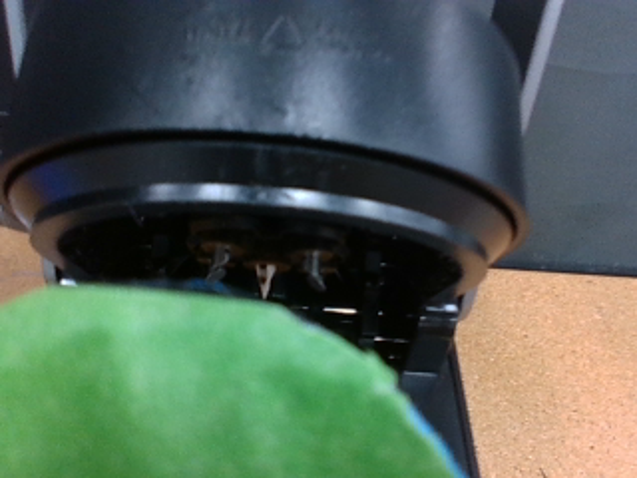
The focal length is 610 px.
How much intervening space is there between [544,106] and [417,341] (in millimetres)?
384

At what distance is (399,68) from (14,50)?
9.0 centimetres

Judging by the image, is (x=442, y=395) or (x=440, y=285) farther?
(x=442, y=395)

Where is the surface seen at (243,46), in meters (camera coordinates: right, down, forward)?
(-0.012, -0.027, 0.087)

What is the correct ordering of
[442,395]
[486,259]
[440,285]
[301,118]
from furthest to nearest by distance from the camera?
1. [442,395]
2. [440,285]
3. [486,259]
4. [301,118]

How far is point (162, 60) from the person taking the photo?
87 mm

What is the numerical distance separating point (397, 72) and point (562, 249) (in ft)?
1.821

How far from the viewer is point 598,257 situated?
612 mm

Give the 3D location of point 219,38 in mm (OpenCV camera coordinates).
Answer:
(-15, -28, 87)

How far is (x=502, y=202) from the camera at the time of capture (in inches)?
4.15

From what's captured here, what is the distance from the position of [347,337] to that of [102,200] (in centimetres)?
11.4

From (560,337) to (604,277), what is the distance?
9.9cm

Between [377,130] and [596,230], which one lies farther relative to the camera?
[596,230]

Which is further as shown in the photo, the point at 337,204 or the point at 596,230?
the point at 596,230

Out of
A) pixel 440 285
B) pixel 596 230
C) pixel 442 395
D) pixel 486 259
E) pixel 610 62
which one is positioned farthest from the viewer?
pixel 596 230

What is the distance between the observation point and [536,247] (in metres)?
0.597

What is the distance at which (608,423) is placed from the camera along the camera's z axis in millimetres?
487

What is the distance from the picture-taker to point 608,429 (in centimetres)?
48.4

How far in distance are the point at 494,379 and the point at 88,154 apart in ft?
1.521

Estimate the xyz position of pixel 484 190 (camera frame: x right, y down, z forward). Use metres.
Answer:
(0.026, -0.008, 0.101)

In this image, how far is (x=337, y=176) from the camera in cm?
8.9

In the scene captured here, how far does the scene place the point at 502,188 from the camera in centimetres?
10.2

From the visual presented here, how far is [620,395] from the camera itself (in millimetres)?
507
